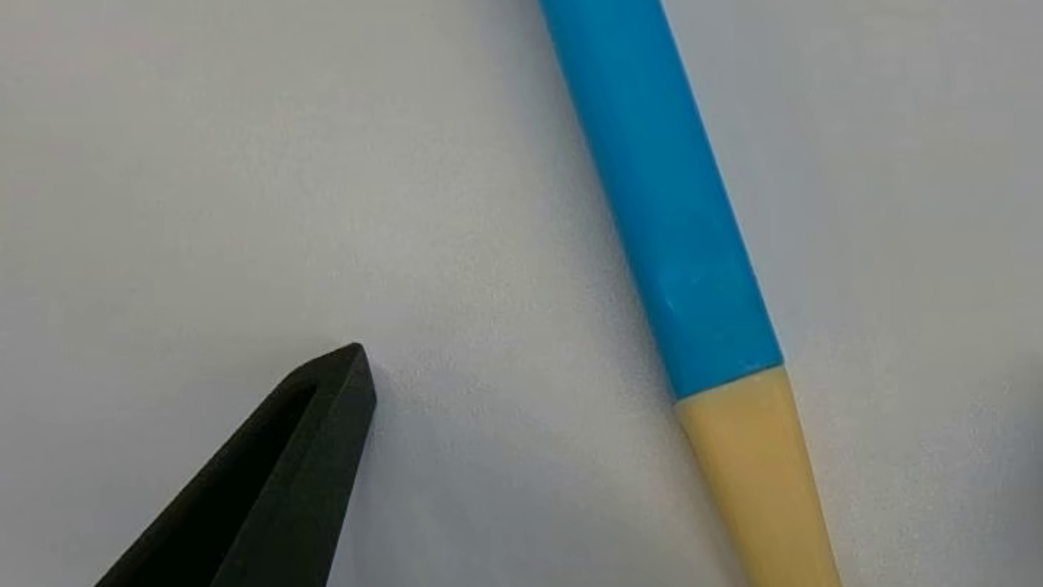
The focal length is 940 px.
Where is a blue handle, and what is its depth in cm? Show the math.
Location: (677, 241)
Edge pixels: (592, 153), (699, 116)
Apparent size = √((699 - 592)² + (153 - 116)²) = 113 px
True size ≈ 1.5 cm
Distance = focal length × true size / apparent size = 940 × 1.5 / 113 = 12.5 cm
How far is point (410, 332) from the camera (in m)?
0.136
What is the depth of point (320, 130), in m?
0.141
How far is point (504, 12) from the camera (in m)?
0.145
